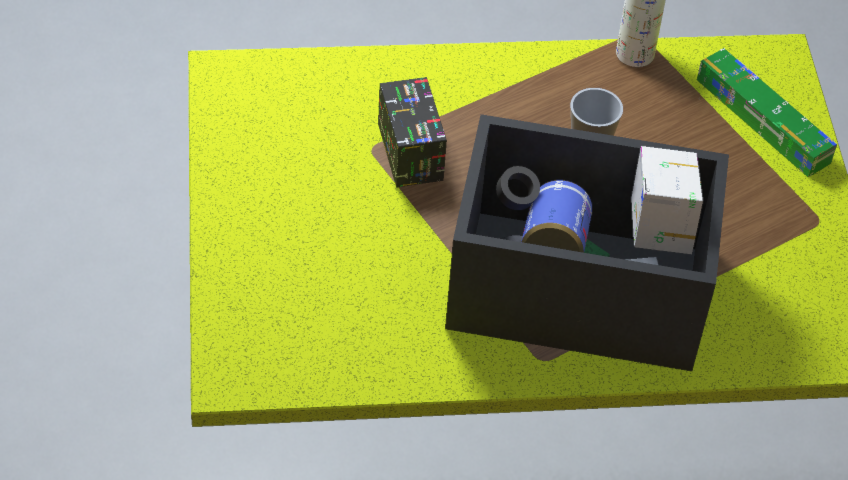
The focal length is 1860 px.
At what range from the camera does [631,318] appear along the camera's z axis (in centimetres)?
216.3

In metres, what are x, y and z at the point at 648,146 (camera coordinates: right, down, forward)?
(0.267, -0.111, 2.217)

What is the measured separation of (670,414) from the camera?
10.340 ft

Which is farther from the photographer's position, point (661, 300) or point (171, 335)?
point (171, 335)

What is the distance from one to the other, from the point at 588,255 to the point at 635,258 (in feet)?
0.75

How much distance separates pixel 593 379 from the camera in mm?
2207

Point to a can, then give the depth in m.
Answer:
[559,217], 2.158 m

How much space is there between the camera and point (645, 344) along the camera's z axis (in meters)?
2.20

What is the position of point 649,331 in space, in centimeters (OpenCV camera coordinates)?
(26.4, 10.7, 217.5)

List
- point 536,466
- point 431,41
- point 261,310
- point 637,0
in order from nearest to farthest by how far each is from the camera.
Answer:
1. point 261,310
2. point 637,0
3. point 536,466
4. point 431,41

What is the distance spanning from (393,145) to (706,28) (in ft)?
5.10

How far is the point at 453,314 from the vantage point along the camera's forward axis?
221.8 centimetres

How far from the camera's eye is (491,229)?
7.683ft

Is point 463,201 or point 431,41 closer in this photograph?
point 463,201

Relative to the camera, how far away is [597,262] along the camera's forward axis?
6.891ft

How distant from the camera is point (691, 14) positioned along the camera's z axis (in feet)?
12.39

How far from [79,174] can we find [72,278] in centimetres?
24.4

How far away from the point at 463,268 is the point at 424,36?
1615 mm
